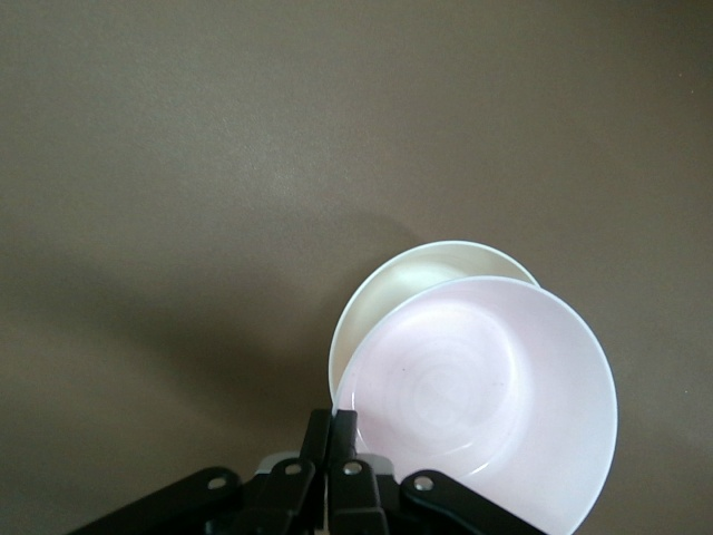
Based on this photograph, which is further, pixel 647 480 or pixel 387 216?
pixel 647 480

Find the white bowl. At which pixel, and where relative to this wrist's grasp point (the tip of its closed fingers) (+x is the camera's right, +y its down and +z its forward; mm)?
[429,273], offset (50, -62, 81)

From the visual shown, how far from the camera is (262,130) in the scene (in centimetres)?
22.4

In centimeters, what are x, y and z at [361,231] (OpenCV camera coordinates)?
(0.1, -2.3, 23.9)

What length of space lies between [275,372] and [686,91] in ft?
1.017

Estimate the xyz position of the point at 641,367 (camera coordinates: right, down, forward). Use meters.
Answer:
(0.188, 0.063, 0.286)

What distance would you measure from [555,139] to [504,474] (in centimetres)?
19.0

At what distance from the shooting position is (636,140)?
0.887 feet

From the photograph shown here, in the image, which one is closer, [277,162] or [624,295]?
[277,162]

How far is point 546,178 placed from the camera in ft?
0.852

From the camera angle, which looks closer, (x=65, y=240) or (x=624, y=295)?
(x=65, y=240)

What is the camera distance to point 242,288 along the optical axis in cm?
22.8

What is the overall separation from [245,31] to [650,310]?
29.8 centimetres

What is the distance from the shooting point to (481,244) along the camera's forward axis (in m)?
0.254

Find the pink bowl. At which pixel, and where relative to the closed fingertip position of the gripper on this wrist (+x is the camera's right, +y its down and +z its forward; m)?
(490, 390), offset (0.071, -0.008, 0.035)

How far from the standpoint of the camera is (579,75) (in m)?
0.258

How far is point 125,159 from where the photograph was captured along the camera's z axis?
0.694ft

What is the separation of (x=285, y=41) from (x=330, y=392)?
18.9 centimetres

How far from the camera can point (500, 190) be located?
25.4cm
